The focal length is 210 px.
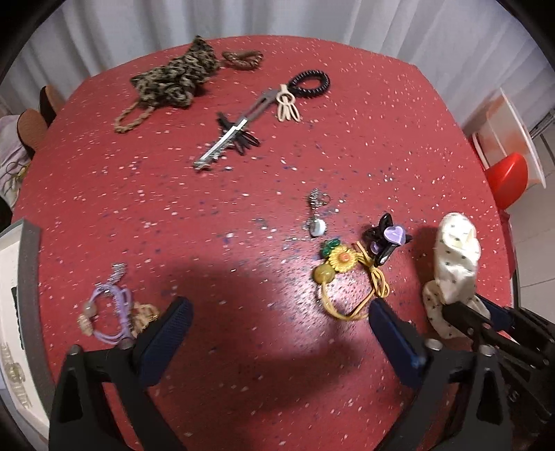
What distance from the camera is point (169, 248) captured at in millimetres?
142

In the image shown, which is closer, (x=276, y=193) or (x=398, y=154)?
(x=276, y=193)

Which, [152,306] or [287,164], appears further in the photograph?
[287,164]

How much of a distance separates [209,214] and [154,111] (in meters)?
0.158

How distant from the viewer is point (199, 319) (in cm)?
13.1

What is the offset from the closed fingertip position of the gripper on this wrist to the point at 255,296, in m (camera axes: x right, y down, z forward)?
(-0.016, 0.004, 0.008)

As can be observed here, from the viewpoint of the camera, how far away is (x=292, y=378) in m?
0.124

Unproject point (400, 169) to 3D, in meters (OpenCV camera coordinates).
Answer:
(0.119, -0.068, 0.180)

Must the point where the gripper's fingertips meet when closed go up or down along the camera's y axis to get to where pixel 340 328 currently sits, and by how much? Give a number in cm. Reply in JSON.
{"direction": "down", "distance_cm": 2.8}

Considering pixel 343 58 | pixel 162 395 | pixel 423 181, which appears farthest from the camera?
pixel 343 58

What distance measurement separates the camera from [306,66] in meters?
0.222

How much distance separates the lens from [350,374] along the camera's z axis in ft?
0.414

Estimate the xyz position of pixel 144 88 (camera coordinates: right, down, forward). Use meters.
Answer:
(-0.151, -0.165, 0.158)

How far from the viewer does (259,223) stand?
0.501ft

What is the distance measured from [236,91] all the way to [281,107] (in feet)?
0.200

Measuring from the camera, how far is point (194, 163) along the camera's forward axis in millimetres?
157

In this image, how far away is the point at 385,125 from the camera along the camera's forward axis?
19.7 centimetres

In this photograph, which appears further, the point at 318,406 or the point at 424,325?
the point at 424,325

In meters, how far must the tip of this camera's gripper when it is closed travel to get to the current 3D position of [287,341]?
0.035

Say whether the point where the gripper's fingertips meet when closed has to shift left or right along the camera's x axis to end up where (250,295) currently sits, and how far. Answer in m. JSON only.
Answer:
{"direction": "left", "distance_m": 0.019}

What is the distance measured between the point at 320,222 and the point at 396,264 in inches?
2.86

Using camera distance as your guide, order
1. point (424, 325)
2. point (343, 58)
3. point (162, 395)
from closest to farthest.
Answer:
point (162, 395), point (424, 325), point (343, 58)

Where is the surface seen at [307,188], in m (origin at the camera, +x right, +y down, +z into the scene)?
(0.021, -0.038, 0.164)

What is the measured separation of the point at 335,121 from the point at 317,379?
22.8 cm

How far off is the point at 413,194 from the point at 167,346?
22.0cm

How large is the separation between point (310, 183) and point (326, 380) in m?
0.149

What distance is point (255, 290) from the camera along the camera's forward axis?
0.457 feet
